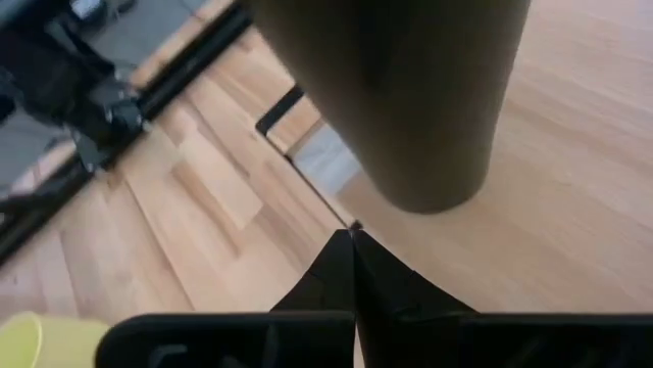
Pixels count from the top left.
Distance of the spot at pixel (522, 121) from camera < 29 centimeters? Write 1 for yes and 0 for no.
1
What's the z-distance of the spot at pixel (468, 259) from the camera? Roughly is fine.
0.15 meters, roughly.
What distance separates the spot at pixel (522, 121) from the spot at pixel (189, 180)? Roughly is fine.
I'd say 0.42 meters.
